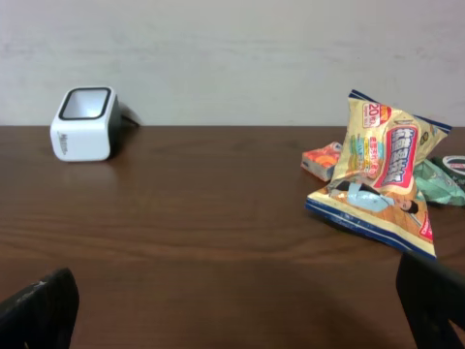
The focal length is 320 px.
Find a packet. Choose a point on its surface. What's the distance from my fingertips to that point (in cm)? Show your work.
Where the fingertips would meet: pixel (227, 288), depth ≈ 9.5 cm
Packet: pixel (438, 187), depth ≈ 37.2 cm
Forward = object depth - fingertip depth = 37.2 - 9.5 = 27.7 cm
Right of the fingertips ≈ 25.1 cm
Down from the fingertips ≈ -1.8 cm
Total distance = sqrt(forward^2 + right^2 + down^2) = sqrt(27.7^2 + 25.1^2 + (-1.8)^2) = 37.4 cm
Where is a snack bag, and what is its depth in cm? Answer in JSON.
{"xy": [371, 199], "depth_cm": 32.3}
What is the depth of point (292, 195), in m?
0.420
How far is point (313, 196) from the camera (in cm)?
34.6
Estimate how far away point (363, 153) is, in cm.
38.9
